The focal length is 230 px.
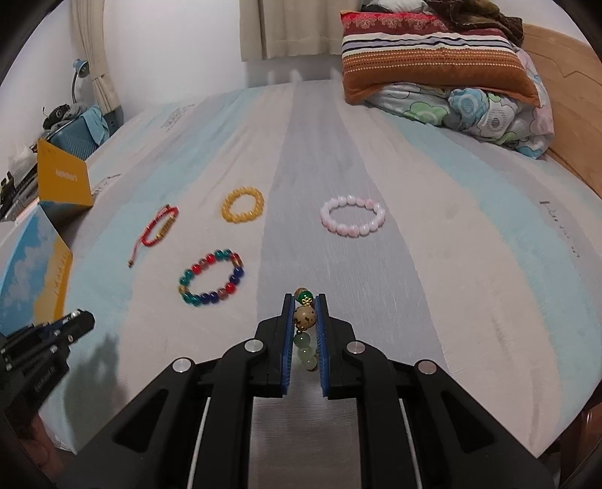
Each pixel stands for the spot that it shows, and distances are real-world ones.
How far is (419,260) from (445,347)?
0.298 feet

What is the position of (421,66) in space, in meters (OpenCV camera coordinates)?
(0.324, -0.516, 0.456)

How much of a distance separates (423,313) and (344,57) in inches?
31.35

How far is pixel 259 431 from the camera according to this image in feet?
0.388

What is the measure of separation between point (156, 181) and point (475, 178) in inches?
23.81

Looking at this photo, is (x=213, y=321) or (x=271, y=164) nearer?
(x=213, y=321)

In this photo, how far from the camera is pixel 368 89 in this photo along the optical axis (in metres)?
0.610

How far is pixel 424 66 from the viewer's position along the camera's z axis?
450 mm

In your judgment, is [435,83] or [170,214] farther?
[435,83]

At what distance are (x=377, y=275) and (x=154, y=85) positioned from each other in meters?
1.380

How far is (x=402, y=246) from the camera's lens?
0.226 meters

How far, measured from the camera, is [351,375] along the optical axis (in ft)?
0.216

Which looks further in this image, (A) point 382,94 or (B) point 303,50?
(B) point 303,50

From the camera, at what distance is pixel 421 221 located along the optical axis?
0.821 feet

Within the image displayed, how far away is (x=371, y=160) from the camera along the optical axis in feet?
1.204

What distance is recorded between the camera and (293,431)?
11.8 centimetres

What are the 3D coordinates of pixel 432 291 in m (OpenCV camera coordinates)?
(0.113, 0.042, 0.187)
